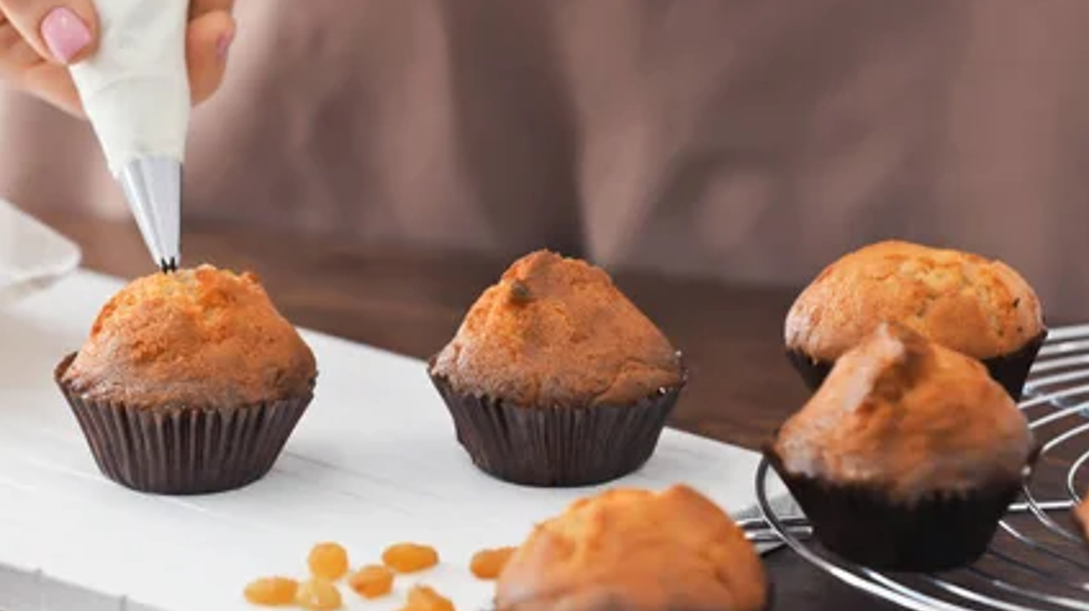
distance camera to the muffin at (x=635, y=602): 83.5 centimetres.
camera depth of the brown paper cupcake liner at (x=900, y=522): 89.4 centimetres.
